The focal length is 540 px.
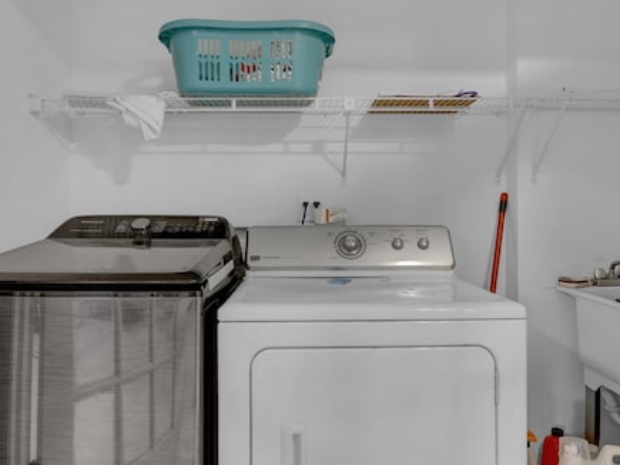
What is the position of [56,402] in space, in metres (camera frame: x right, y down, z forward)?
(-0.66, 0.44, 1.45)

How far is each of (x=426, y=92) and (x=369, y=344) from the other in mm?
1440

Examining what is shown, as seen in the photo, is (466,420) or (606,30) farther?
(606,30)

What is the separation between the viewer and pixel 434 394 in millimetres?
1489

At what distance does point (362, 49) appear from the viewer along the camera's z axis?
97.8 inches

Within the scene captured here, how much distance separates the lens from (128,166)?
2488 millimetres

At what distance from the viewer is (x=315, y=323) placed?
150cm

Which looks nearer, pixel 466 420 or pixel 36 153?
pixel 466 420

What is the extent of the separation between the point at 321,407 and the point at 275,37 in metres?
1.30

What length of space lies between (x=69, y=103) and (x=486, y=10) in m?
1.90

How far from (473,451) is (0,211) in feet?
5.57

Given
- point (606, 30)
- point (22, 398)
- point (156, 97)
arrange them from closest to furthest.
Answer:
1. point (22, 398)
2. point (156, 97)
3. point (606, 30)

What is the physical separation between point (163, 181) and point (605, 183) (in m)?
2.03

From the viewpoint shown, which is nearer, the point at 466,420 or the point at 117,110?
the point at 466,420

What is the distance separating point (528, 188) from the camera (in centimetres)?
241

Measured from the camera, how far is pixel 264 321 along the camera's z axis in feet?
4.93

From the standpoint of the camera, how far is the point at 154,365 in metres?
1.43

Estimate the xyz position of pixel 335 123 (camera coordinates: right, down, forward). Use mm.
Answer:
(119, -504, 2471)

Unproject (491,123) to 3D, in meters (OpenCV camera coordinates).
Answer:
(0.86, -0.52, 2.52)

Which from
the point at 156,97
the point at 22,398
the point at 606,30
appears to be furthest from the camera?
the point at 606,30

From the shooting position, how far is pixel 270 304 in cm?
153

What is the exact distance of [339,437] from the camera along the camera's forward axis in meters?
1.49

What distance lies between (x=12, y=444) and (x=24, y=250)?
587mm
